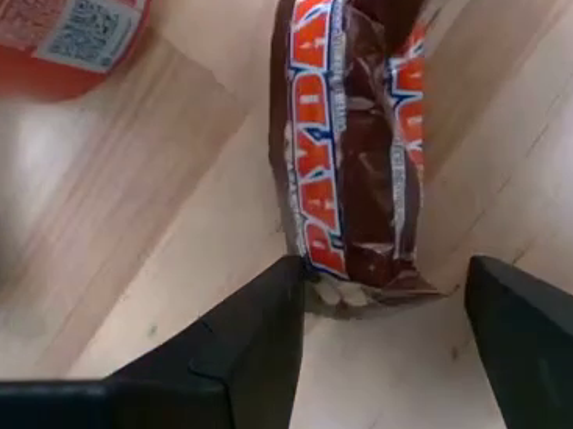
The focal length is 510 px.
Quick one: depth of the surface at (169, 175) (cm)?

13.3

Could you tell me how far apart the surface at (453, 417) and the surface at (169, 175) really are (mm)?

90

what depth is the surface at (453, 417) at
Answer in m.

0.112

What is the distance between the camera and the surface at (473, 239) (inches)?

4.2

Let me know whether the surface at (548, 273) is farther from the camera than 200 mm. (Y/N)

N

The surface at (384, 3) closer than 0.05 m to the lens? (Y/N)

N

